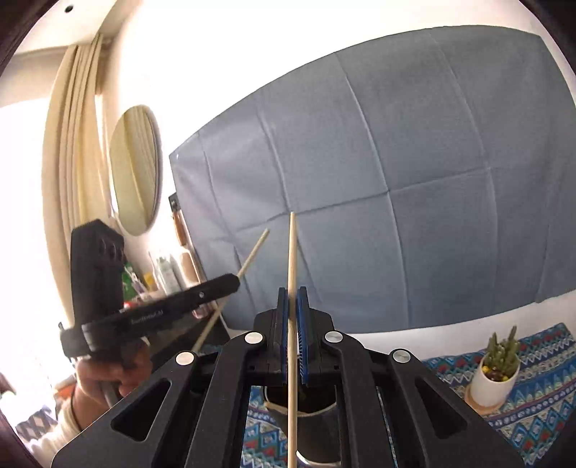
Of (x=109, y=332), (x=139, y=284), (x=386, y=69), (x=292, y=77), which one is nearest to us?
(x=109, y=332)

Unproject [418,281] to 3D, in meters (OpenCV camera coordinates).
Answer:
(0.258, 0.081, 0.374)

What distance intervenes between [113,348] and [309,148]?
1.421ft

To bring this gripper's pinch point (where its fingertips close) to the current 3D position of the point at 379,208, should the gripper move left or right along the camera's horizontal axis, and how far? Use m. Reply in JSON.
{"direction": "right", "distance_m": 0.168}

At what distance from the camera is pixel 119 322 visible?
11.0 centimetres

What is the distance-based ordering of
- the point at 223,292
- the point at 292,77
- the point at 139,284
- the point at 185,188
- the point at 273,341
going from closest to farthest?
the point at 273,341 → the point at 223,292 → the point at 292,77 → the point at 185,188 → the point at 139,284

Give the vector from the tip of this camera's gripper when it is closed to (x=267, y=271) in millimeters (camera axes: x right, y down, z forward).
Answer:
(-50, 41, 415)

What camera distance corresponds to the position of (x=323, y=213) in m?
0.433

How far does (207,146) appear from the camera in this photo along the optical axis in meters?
0.530

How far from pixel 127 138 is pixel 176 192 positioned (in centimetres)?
46.7

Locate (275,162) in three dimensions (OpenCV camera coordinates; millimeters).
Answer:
(-26, -165, 453)

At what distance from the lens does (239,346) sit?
0.072 metres

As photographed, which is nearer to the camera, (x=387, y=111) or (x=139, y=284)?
(x=387, y=111)

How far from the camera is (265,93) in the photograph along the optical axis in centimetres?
41.3

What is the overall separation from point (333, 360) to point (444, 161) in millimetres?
387

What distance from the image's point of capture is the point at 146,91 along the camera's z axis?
60.8 cm

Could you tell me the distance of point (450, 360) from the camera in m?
0.279

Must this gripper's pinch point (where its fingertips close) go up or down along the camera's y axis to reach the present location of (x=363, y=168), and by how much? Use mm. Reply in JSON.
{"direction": "up", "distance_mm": 168}

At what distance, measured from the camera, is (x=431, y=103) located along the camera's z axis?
10.70 inches

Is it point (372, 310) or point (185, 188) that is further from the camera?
point (185, 188)

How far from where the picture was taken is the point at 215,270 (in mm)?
650

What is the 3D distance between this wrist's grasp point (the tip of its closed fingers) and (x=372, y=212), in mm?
313

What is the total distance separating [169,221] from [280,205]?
0.460 metres

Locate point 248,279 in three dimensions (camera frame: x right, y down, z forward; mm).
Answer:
(-106, 108, 589)

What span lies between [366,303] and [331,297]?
0.267ft

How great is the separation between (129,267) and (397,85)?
124.7 centimetres

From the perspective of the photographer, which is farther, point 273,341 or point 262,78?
point 262,78
